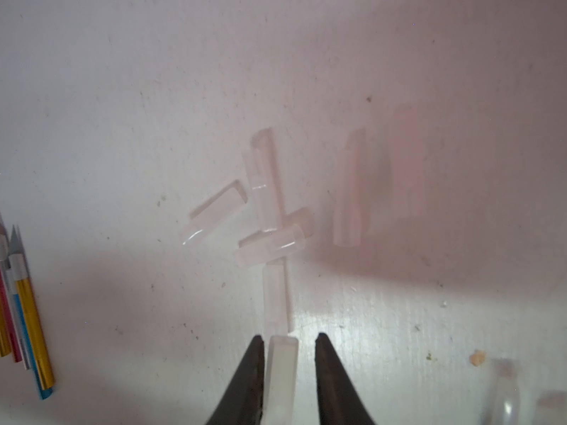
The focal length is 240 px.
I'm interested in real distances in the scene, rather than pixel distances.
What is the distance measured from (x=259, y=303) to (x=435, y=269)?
0.10 meters

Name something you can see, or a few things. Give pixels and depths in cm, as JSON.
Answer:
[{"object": "cap", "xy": [281, 370], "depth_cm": 14.4}]

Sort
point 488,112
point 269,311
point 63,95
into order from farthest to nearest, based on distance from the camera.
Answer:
point 63,95 → point 269,311 → point 488,112

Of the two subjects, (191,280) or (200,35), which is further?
(191,280)

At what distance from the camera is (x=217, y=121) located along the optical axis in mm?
136

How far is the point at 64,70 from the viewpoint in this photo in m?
0.17

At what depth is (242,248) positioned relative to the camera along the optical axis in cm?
14.1

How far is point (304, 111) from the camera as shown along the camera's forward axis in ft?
0.39

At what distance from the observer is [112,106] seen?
0.16 m

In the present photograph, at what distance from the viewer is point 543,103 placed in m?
0.09

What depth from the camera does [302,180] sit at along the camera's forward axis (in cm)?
12.4

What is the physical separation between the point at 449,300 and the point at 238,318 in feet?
0.38

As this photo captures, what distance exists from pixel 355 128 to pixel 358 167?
1.7 centimetres

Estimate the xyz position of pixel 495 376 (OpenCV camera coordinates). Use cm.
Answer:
(9.7, 7.0, 10.5)

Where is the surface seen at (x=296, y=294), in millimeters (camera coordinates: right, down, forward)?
(7, 43, 134)

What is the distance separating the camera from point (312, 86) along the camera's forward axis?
0.12 meters

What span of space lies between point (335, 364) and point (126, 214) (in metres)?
0.16

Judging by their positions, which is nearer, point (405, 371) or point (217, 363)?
point (405, 371)
